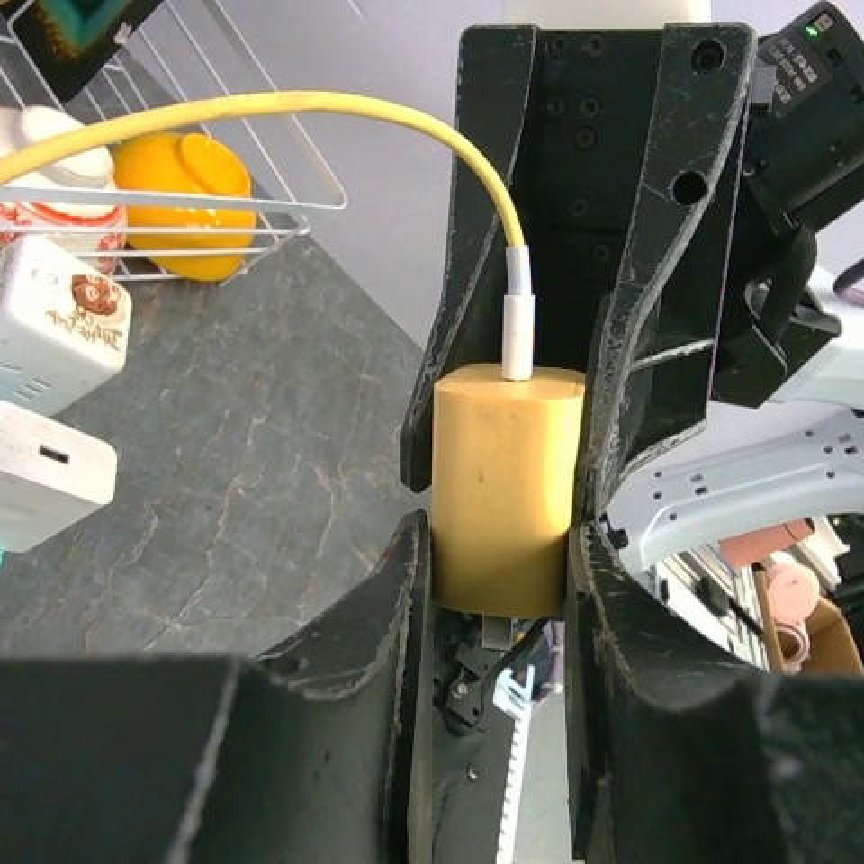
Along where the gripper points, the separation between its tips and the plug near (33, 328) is 14.6 centimetres.
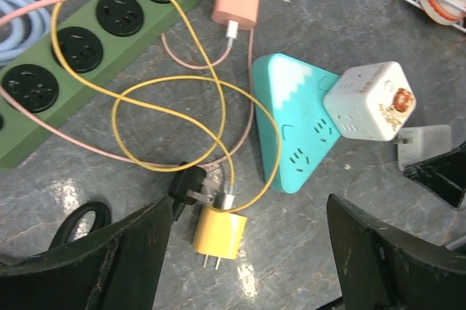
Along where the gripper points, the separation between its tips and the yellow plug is 5.0 centimetres.
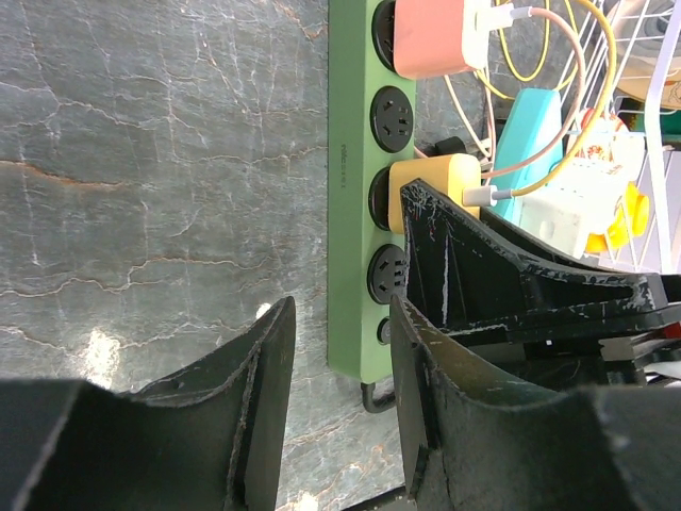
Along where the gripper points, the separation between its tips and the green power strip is 13.6 centimetres.
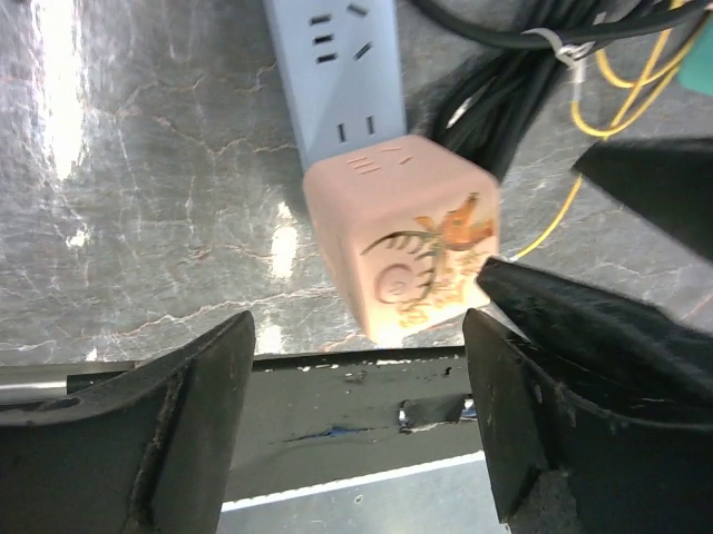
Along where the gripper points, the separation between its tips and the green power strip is 16.7 centimetres.
